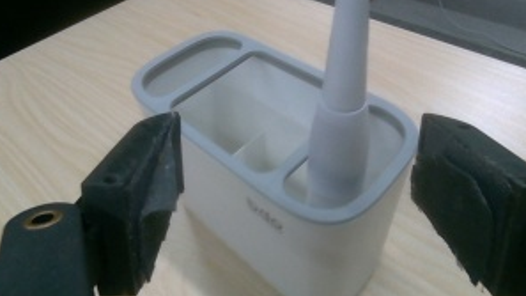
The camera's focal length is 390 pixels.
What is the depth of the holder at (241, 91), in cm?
24.6
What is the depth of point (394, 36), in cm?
43.5
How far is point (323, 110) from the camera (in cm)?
13.6
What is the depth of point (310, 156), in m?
0.16
